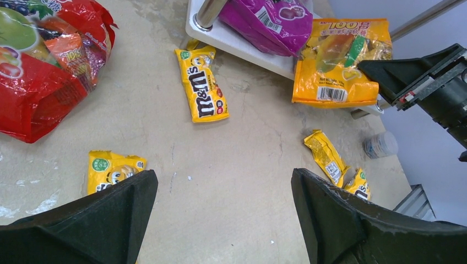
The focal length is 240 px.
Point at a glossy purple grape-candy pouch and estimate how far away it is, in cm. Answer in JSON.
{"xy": [273, 22], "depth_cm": 34.2}
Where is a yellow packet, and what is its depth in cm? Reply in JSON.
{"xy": [206, 99], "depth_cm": 35.1}
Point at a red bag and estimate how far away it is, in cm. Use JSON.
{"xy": [57, 35], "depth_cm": 23.3}
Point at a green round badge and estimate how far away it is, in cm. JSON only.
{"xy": [99, 162], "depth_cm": 24.9}
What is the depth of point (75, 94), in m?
0.250
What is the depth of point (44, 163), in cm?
24.3
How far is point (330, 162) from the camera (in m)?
0.467
